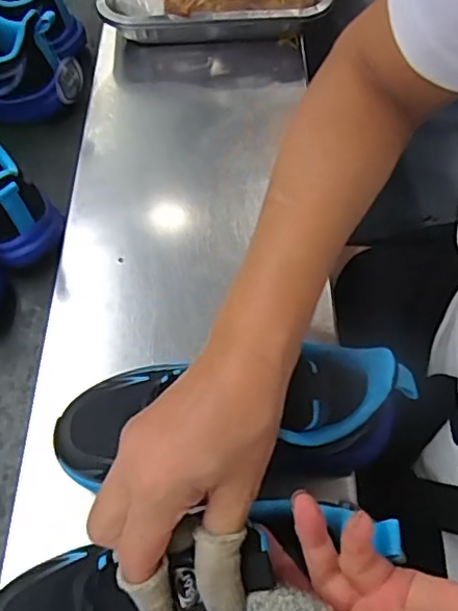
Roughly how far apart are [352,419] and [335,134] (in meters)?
0.17

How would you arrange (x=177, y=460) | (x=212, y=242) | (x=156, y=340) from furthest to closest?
(x=212, y=242)
(x=156, y=340)
(x=177, y=460)

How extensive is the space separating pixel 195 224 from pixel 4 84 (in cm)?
24.2

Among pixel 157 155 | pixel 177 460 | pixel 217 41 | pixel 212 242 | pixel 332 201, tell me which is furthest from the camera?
pixel 217 41

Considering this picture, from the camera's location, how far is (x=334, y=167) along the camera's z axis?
0.31 meters

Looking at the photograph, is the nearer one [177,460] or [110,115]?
[177,460]

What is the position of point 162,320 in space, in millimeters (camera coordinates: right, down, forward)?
(-54, 10, 485)

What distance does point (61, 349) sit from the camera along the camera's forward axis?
0.58 metres

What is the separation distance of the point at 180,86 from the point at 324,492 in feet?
1.46

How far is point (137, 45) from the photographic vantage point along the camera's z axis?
0.65m

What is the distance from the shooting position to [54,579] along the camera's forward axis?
357 mm

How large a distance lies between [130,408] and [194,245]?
0.601 ft

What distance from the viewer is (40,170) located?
2.189 feet

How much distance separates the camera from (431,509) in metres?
0.42

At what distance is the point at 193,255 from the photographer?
52.6 cm

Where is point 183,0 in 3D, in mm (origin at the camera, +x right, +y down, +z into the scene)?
(-48, -326, 585)

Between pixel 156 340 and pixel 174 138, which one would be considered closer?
pixel 156 340

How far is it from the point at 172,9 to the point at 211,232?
258 mm

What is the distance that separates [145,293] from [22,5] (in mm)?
345

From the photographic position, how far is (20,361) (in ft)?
1.62

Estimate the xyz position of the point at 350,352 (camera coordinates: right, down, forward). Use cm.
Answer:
(7.7, 2.8, 37.3)

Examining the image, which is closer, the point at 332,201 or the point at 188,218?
the point at 332,201

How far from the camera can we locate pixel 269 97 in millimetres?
613
